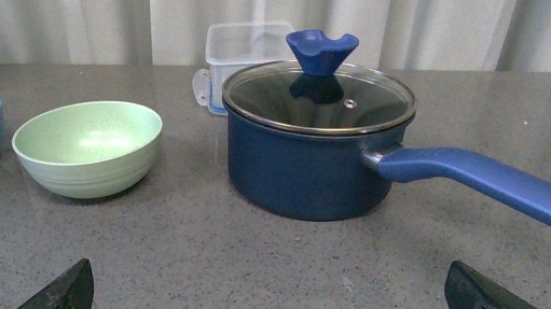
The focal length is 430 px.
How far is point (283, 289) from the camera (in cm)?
30.4
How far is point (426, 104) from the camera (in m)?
0.600
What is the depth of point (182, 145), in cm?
49.1
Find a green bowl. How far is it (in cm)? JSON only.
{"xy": [87, 150], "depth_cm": 45.3}
